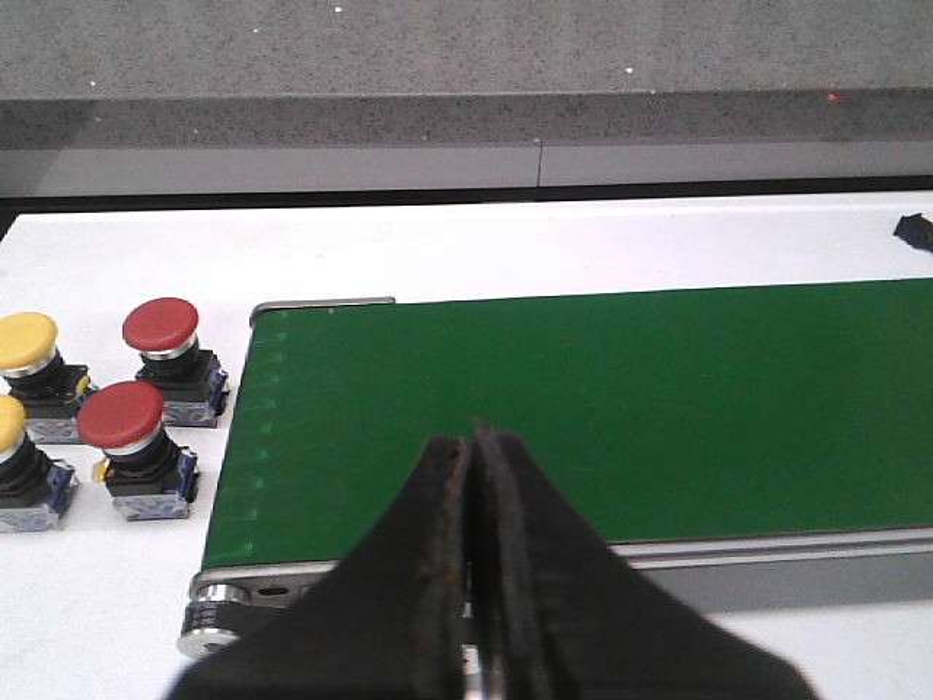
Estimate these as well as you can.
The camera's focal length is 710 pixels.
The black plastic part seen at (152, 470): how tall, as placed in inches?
About 2.0 inches.
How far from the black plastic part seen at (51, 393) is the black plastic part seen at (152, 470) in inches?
About 3.3 inches.
